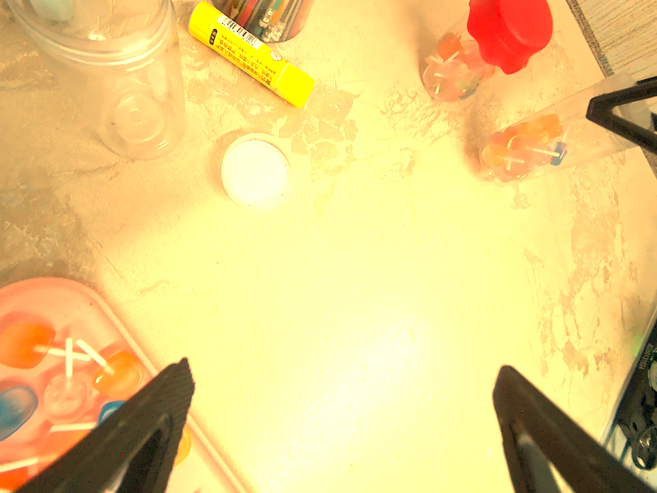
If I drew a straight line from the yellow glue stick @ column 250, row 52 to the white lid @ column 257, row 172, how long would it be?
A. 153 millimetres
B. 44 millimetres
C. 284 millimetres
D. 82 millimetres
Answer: D. 82 millimetres
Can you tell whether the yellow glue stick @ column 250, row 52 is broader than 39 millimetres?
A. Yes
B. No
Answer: B. No
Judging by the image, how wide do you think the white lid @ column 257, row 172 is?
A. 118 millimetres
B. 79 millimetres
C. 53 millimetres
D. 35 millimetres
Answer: C. 53 millimetres
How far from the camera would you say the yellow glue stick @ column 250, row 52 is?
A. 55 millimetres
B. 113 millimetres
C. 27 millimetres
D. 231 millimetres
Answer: D. 231 millimetres
